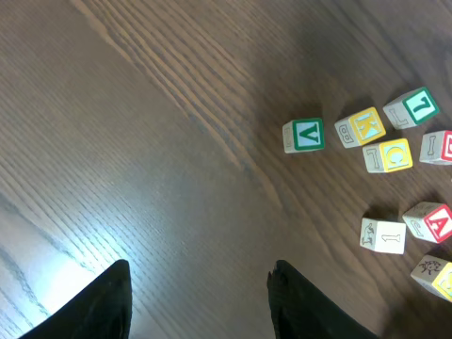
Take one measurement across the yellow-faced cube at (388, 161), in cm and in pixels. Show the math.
Physical size ≈ 3.0 cm
Edges: (384, 142), (391, 172)
Size in pixels = sqrt((391 - 384)^2 + (172 - 142)^2) = 31 px
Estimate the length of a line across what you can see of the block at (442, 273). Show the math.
Physical size ≈ 3.4 cm
Edges: (430, 291), (451, 263)
Size in pixels = sqrt((451 - 430)^2 + (291 - 263)^2) = 35 px
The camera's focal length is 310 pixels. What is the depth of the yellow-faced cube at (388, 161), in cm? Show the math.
Distance = focal length * physical size / size in pixels = 310 * 3.0 / 31 = 30.0 cm
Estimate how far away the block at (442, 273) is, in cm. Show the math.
Distance = focal length * physical size / size in pixels = 310 * 3.4 / 35 = 30.1 cm
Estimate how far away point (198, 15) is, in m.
0.327
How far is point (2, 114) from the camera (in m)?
0.315
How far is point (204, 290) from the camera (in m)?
0.319
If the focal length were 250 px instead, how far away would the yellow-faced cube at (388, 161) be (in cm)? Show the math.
Distance = focal length * physical size / size in pixels = 250 * 3.0 / 31 = 24.2 cm
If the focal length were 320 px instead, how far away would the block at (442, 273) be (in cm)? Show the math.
Distance = focal length * physical size / size in pixels = 320 * 3.4 / 35 = 31.1 cm
